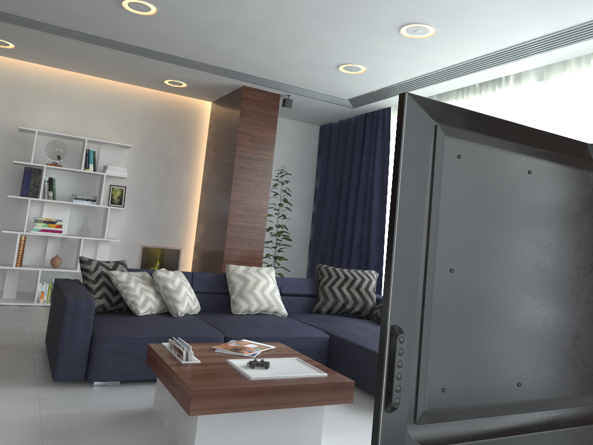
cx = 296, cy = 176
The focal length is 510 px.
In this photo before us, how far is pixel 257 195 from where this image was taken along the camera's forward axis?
5.60m

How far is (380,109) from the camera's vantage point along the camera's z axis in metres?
6.05

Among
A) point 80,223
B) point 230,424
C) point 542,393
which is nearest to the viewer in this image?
point 542,393

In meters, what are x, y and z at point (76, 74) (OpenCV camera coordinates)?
(-2.52, -1.17, 5.86)

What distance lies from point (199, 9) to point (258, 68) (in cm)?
128

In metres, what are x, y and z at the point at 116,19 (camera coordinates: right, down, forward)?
(-1.44, -1.25, 4.08)

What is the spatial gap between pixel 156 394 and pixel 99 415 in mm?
293

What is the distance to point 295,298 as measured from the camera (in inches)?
182

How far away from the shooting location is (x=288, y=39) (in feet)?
13.5

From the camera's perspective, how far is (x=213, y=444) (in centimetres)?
219

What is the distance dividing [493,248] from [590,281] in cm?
32

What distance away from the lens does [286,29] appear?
3.93 m

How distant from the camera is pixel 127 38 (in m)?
4.48

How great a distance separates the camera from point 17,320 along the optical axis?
14.9 ft

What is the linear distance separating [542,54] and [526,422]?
351 centimetres

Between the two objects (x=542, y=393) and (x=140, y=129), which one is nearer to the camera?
(x=542, y=393)

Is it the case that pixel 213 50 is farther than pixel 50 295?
No

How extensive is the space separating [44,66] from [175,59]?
5.97ft

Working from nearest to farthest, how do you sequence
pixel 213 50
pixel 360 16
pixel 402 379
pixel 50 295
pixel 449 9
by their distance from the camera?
pixel 402 379
pixel 449 9
pixel 360 16
pixel 213 50
pixel 50 295

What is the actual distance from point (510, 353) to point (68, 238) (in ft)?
18.4

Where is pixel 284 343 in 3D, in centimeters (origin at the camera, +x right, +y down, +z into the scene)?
(-9, 116, 357)

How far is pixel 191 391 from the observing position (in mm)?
2068

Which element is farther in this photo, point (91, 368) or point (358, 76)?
point (358, 76)
